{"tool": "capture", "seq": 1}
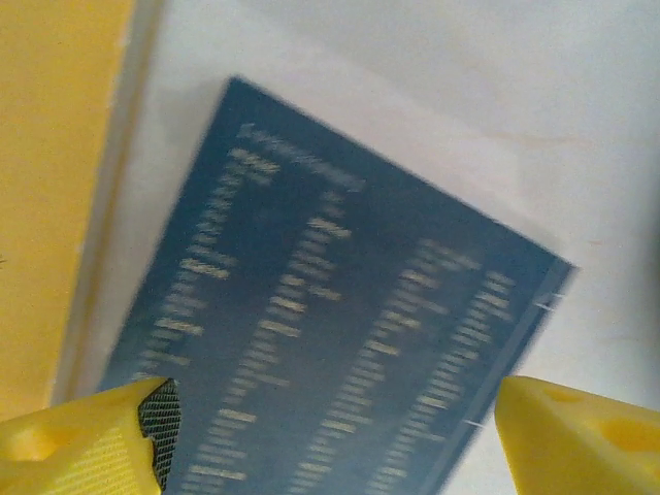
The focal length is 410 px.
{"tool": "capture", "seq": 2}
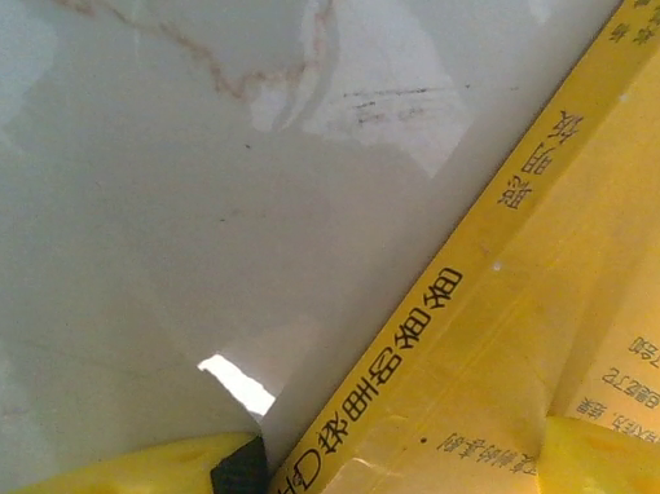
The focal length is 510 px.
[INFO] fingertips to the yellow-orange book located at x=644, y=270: right: 0.04 m; up: 0.03 m; forward: 0.01 m
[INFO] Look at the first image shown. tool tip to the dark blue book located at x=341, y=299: 0.04 m
